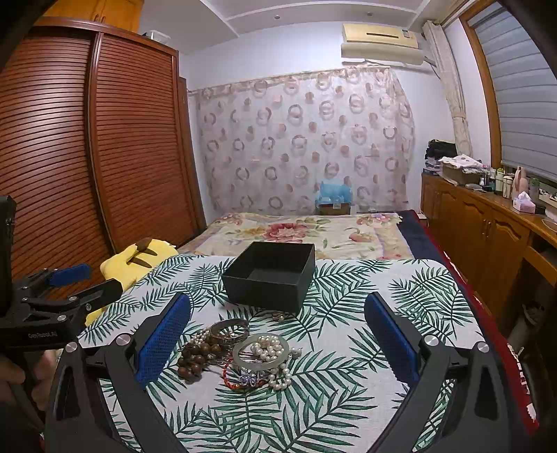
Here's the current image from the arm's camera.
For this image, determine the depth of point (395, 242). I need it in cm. 105.3
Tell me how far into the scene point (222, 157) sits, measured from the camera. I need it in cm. 223.1
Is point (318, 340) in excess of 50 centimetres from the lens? no
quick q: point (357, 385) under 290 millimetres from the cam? yes
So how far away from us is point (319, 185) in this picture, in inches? 85.5
